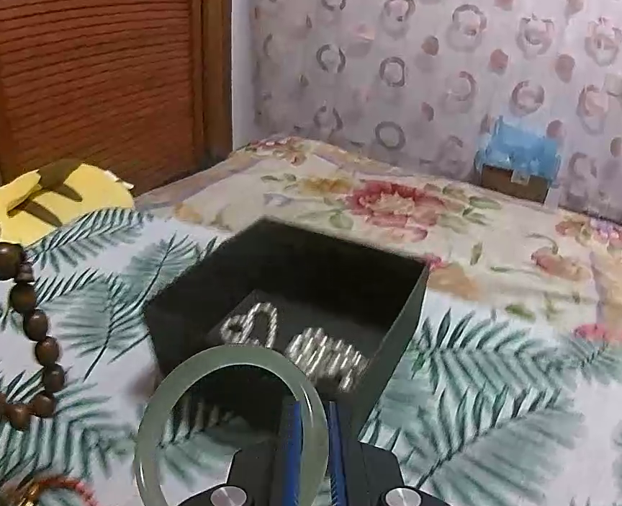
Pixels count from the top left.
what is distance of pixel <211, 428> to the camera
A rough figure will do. 229 mm
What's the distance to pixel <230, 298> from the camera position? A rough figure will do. 310 mm
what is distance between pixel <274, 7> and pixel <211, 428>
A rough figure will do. 2272 mm
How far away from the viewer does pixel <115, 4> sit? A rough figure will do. 930 mm
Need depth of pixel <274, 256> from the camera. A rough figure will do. 329 mm
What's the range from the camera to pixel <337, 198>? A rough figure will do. 1233 mm
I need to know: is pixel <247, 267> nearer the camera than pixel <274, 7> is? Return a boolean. true
